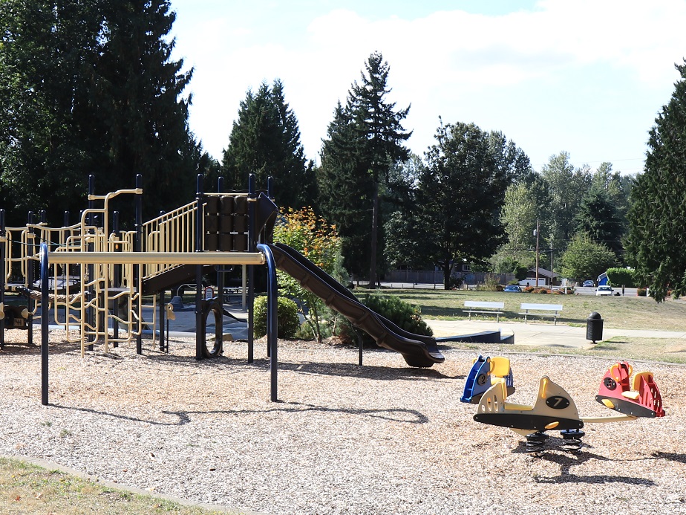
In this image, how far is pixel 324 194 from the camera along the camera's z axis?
60.2 metres

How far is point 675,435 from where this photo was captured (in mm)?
8578

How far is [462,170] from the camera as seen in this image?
61222 mm

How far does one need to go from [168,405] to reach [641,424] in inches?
204

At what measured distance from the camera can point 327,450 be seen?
7535 mm

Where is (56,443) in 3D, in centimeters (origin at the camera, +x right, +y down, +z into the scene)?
(-265, 172, 748)

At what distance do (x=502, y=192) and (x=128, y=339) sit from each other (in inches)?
1929

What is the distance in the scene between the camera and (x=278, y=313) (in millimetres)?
17448

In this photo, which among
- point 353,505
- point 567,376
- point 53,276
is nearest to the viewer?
point 353,505

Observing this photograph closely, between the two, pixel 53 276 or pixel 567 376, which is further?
pixel 53 276

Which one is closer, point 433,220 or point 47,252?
point 47,252

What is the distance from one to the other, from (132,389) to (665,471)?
6.33m

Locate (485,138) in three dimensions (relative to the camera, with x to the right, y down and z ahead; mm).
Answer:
(10723, -9030, 64413)

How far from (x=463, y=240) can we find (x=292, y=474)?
5467cm

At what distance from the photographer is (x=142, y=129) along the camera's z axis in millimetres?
30875

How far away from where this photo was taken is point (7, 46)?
99.4ft

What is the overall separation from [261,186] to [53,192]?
22.9 m

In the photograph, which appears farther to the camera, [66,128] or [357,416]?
[66,128]

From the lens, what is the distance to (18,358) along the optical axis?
13524mm

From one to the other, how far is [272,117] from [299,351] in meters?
43.8

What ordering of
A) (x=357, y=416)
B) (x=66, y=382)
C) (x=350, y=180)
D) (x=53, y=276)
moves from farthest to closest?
(x=350, y=180)
(x=53, y=276)
(x=66, y=382)
(x=357, y=416)

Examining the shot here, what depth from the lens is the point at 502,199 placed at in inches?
2451

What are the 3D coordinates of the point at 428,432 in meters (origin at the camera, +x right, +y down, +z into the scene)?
(0.83, 1.74, 8.36)
